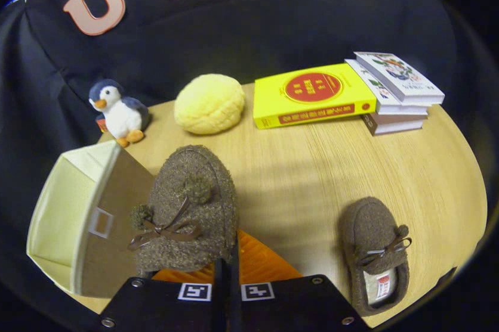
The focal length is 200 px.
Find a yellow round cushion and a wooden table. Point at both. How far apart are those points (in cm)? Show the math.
Yellow round cushion: pixel (209, 103), depth ≈ 37.6 cm
Wooden table: pixel (305, 167), depth ≈ 32.3 cm
Offset in the image plane ≈ 22.3 cm
Depth offset = 37.6 - 32.3 = 5.3 cm
Straight-line distance = √(offset in the image plane² + depth offset²) = √(22.3² + 5.3²) = 22.9 cm
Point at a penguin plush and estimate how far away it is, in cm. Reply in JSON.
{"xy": [119, 111], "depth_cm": 47.3}
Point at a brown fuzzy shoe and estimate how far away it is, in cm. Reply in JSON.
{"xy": [189, 210], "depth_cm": 12.3}
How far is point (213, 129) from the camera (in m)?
0.417
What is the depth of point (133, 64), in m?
0.630
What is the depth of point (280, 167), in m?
0.340
